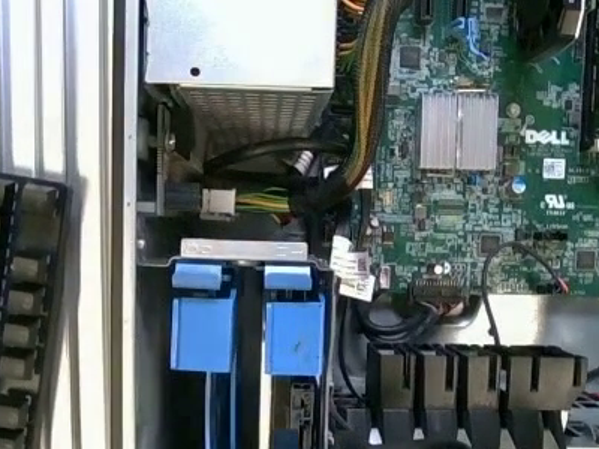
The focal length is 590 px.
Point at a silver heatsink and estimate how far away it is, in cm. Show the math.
Pixel: (458, 118)
Endpoints: (418, 131), (497, 131)
Apparent span = 497 − 418 = 79 px
Physical span ≈ 4.5 cm
Depth = focal length × physical span / apparent span = 590 × 4.5 / 79 = 33.6 cm
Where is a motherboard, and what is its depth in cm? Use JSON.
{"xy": [511, 144], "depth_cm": 34.4}
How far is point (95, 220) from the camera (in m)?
0.364
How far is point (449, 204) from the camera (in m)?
0.346
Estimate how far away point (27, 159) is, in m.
0.363
